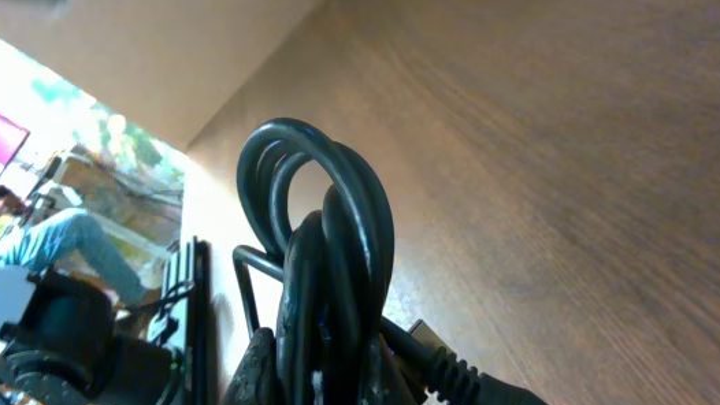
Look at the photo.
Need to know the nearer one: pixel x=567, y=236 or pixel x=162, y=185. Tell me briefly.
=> Pretty sure it's pixel x=567, y=236.
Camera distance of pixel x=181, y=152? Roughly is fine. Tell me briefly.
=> I'd estimate 86 cm.
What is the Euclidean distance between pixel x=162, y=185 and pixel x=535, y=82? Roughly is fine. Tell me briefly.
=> About 250 cm apart.
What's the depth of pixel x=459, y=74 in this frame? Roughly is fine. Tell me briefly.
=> About 41 cm.
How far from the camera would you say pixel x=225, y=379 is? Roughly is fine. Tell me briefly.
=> The camera is 40 cm from pixel x=225, y=379.
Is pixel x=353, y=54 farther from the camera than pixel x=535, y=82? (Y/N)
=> Y.
